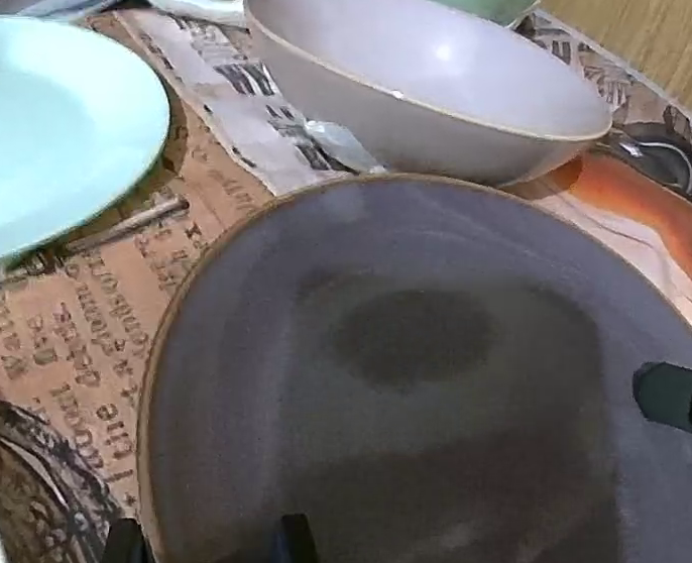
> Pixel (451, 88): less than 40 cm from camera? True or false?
true
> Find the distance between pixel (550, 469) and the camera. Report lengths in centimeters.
It's about 16.8 cm away.
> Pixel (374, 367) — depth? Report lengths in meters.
Roughly 0.168 m from the viewpoint.
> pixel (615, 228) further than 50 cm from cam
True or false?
false
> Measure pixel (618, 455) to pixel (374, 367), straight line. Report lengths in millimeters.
It comes to 85 mm.
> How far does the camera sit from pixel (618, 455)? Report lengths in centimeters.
Looks like 17.8 cm.
